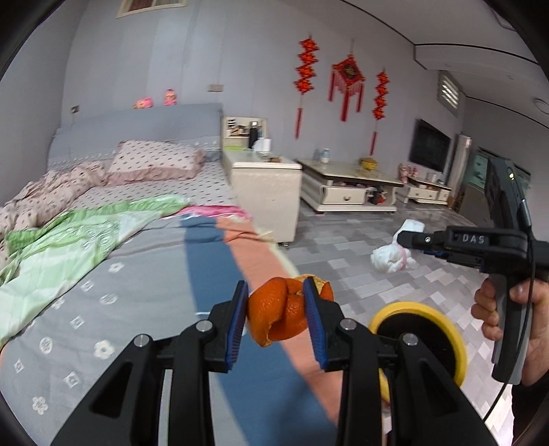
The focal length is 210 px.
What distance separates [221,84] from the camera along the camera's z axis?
1.785m

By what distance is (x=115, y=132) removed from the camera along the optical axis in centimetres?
140.7

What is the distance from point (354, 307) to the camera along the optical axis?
110.7 centimetres

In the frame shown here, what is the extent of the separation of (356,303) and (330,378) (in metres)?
0.943

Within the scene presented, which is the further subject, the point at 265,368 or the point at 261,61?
the point at 261,61

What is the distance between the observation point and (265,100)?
202.4cm

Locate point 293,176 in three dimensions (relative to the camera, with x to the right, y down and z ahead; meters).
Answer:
(0.125, -0.377, 1.339)

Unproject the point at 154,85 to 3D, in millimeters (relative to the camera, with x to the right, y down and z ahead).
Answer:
(-1263, -1561, 1534)

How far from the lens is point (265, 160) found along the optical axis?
1.357 metres

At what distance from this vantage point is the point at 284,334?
4.30 inches

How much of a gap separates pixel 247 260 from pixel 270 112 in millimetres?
2129

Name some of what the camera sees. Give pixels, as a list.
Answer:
- yellow-rimmed bin (442,343)

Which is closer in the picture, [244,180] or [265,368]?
[265,368]

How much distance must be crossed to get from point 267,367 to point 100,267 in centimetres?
54.7

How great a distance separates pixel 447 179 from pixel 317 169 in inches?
160.18

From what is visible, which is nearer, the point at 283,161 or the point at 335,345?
the point at 335,345

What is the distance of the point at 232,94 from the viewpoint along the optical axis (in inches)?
74.24

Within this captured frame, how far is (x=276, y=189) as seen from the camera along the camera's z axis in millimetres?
1339
